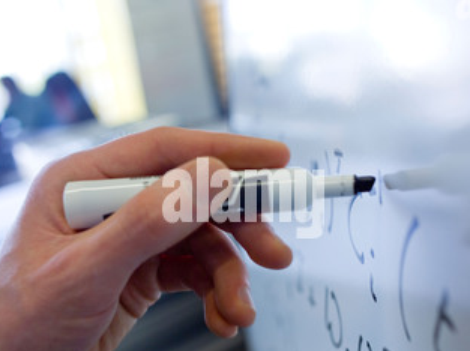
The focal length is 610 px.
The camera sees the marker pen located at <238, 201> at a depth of 23.8 cm.
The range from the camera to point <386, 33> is 22.3 cm.
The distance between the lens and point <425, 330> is 21.9 cm.
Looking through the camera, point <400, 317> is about 23.0 cm away.
